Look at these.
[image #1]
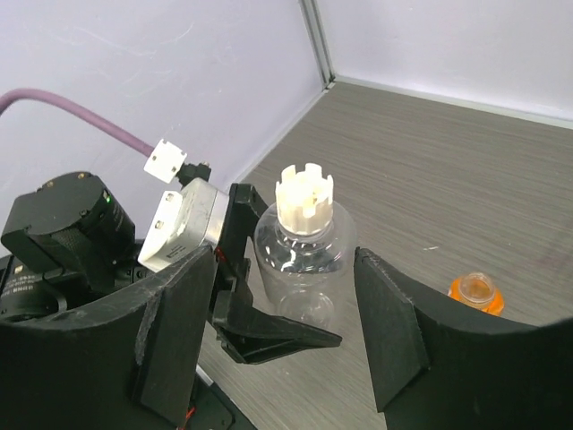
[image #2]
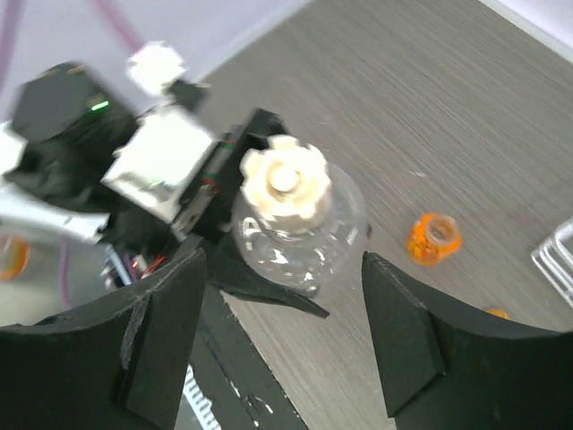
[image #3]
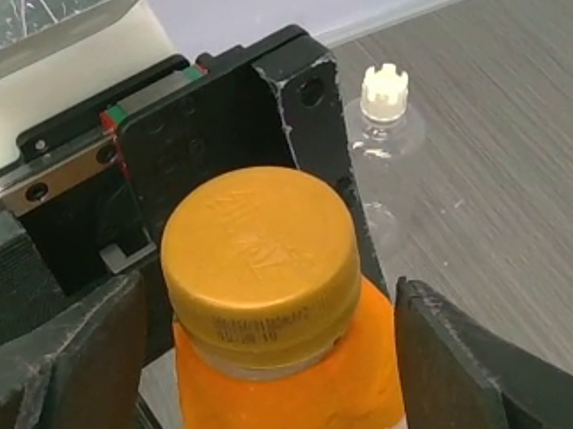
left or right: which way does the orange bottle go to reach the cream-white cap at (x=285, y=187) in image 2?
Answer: left
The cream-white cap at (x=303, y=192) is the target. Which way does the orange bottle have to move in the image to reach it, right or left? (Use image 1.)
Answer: left
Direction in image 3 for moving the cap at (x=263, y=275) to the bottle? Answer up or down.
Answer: down
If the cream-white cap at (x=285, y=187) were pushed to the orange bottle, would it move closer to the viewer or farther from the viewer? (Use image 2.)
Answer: farther
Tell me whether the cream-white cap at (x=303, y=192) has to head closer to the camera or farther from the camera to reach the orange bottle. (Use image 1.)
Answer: farther
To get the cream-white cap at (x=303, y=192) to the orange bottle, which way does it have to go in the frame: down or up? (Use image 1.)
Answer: down
